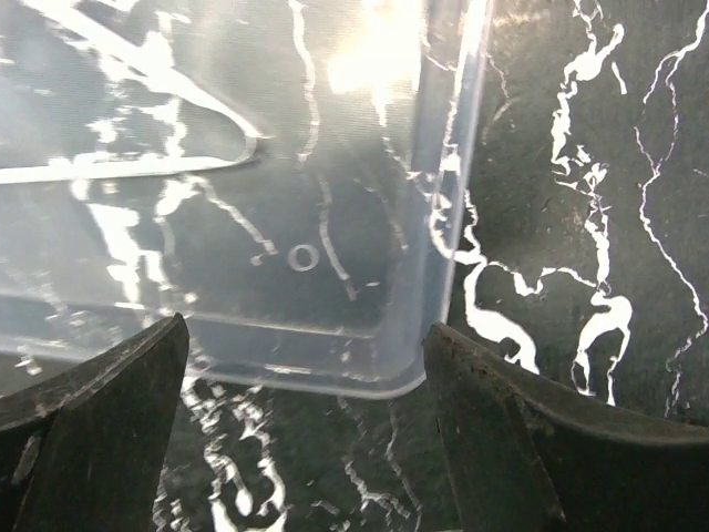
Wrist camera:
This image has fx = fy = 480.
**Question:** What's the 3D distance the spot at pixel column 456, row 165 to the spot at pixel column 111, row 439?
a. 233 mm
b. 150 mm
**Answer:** b

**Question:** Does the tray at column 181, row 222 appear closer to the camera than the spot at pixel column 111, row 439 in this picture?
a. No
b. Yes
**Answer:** a

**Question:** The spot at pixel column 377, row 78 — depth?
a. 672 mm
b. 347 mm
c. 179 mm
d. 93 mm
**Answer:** c

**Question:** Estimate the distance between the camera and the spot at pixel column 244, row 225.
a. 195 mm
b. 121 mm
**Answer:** a

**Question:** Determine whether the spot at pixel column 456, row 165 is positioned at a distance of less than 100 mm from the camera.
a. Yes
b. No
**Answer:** b

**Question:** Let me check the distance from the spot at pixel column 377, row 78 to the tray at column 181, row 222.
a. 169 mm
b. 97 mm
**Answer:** b

